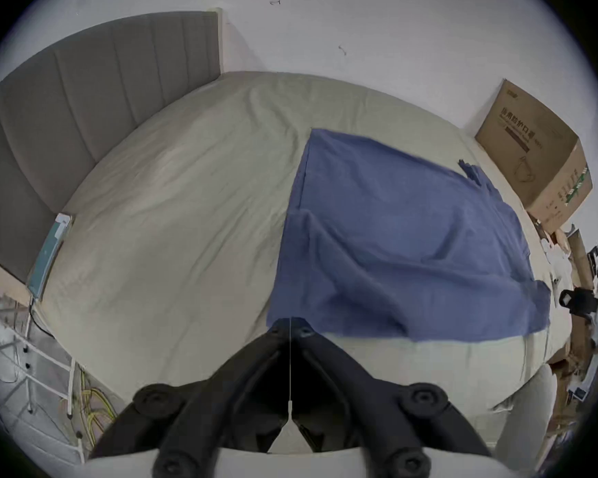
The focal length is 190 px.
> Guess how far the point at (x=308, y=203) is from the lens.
Approximately 24.9 centimeters.
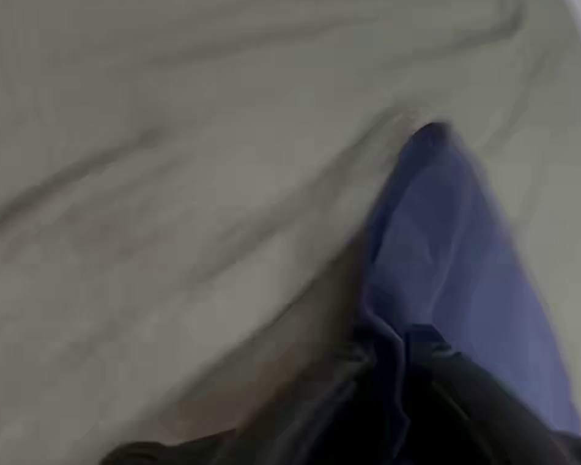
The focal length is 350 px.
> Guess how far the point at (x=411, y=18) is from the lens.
Approximately 15.6 centimeters.
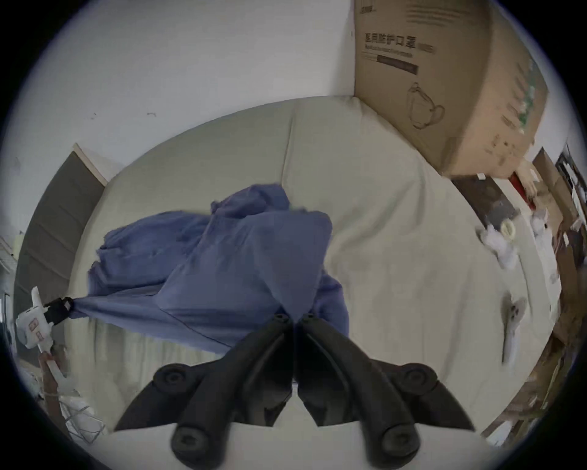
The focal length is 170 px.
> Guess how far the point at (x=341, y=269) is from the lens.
Approximately 22.8 centimeters.
